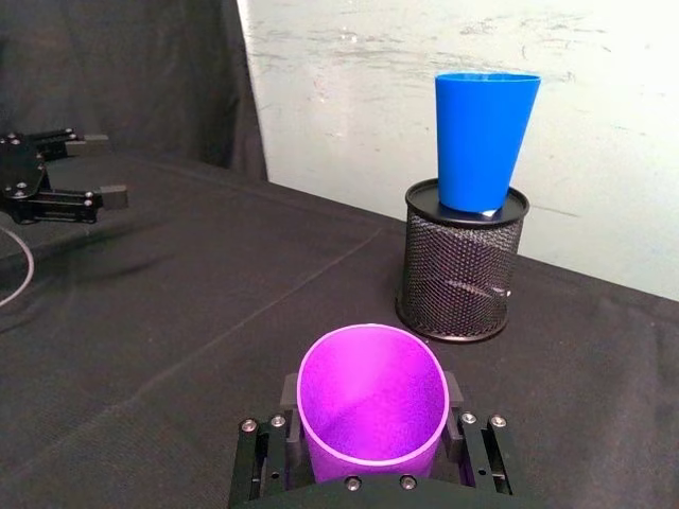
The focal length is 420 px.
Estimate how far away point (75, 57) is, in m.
0.715
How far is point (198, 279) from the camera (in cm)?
39.0
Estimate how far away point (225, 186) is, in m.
0.619
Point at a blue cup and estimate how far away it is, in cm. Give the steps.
Position in the image: (485, 138)
Opposite edges: (437, 144), (521, 144)
Apparent size = 521 - 437 = 84 px
True size ≈ 5.1 cm
Distance from the camera = focal length · true size / apparent size = 420 · 5.1 / 84 = 25.5 cm
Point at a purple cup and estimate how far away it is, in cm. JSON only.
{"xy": [371, 408], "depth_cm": 17.5}
